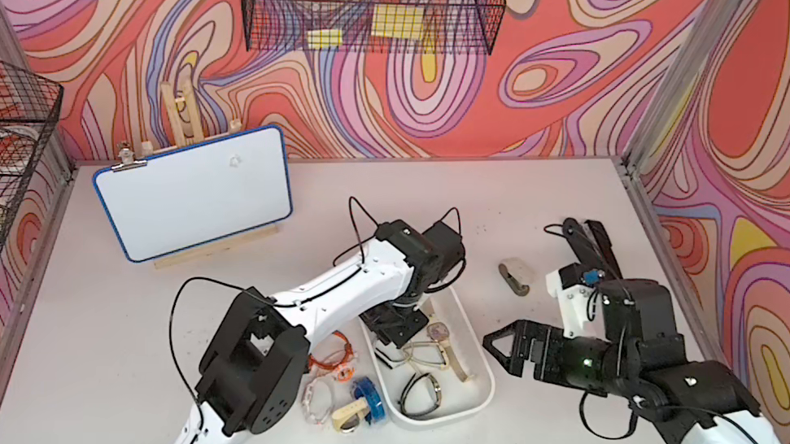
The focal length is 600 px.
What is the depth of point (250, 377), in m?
0.590
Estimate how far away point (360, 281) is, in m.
0.652
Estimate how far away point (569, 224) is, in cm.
108.8
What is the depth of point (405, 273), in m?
0.684
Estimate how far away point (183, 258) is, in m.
1.039
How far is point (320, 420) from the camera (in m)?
0.876
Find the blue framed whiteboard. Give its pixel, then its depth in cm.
(186, 196), 91.3 cm
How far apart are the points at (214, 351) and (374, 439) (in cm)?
36.6
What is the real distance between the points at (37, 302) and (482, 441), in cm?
76.3
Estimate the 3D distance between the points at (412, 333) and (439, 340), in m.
0.129
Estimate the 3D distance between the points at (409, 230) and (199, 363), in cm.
29.3
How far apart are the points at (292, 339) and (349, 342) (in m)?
0.376
